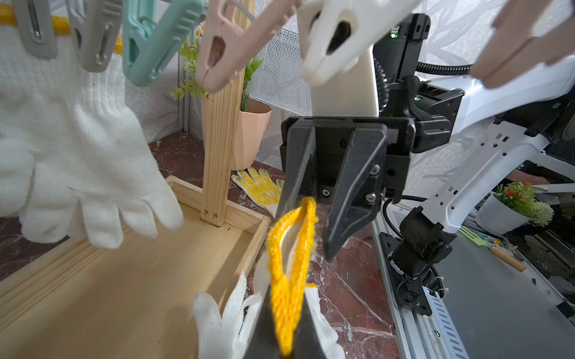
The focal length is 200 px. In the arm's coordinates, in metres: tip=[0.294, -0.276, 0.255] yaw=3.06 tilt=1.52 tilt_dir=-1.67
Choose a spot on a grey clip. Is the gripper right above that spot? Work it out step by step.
Grey clip: at (96, 16)
Spot straight below the gripper: (286, 292)
Gap right in the picture ≈ -0.123 m
Gap up in the picture ≈ 0.074 m
Picture right, in the arm's axes = (cos(yaw), sin(yaw)) = (cos(3.06), sin(3.06)) = (-0.997, 0.082)
Picture up, in the arm's axes = (-sin(yaw), cos(yaw)) = (-0.082, -0.997)
Move = gap right × picture right + gap up × picture up = -0.123 × (-0.997, 0.082) + 0.074 × (-0.082, -0.997) = (0.117, -0.084) m
Target = tip + move = (0.294, -0.276) + (0.117, -0.084) = (0.411, -0.360) m
Distance to move = √(0.117² + (-0.084)²) = 0.144 m
Lined up (within 0.02 m)? 0.144 ≥ 0.02, so no
